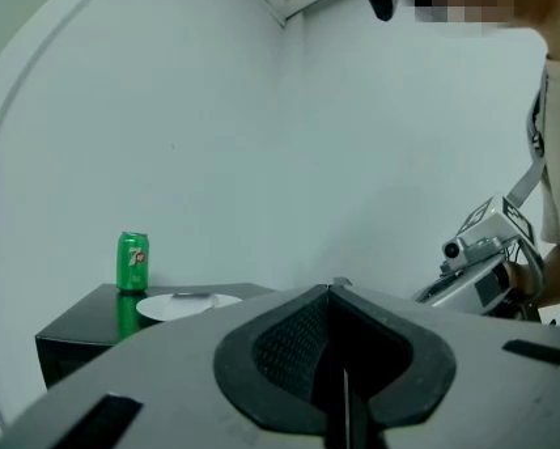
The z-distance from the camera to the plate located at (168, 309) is 275 millimetres.
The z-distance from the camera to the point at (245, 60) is 766 millimetres.
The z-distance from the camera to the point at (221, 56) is 674 millimetres.
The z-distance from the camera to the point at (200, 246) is 628 millimetres.
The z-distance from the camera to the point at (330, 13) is 818 millimetres.
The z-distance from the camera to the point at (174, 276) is 560 millimetres.
